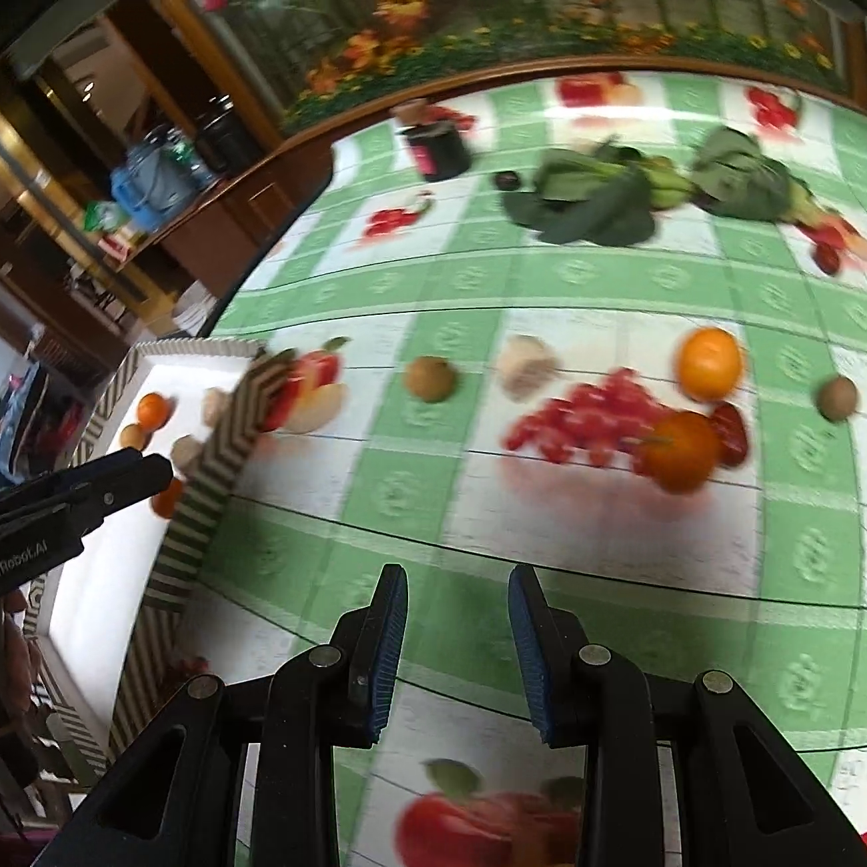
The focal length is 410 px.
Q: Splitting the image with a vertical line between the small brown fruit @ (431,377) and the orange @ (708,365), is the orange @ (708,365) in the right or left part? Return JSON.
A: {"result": "right"}
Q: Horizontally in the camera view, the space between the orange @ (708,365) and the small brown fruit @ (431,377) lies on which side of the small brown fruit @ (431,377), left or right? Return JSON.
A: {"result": "right"}
